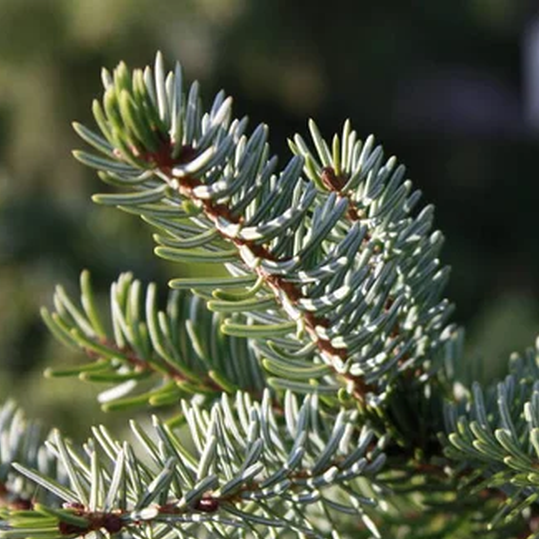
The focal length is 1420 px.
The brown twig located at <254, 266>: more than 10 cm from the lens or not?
Yep.
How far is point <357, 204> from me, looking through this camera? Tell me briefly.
Roughly 30.4 cm from the viewpoint.
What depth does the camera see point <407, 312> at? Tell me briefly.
The depth is 32.2 cm.
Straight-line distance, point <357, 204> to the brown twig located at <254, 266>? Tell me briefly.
roughly 3.2 cm
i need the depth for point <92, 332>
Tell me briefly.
Point <92, 332> sits about 35.5 cm away.
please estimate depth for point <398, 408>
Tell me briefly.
It's 33.2 cm away.
